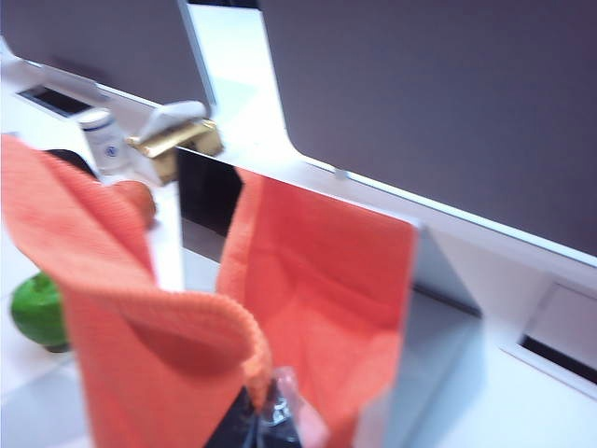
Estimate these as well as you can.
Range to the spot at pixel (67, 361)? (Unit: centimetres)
Around 45.3 cm.
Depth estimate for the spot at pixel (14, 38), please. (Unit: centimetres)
Around 141.5 cm.
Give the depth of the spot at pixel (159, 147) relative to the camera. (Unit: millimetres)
Around 680 mm.
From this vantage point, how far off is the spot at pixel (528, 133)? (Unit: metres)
Around 0.411 m.
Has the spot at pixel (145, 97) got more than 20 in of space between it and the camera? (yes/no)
Yes.
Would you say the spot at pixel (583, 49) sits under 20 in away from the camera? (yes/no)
Yes.
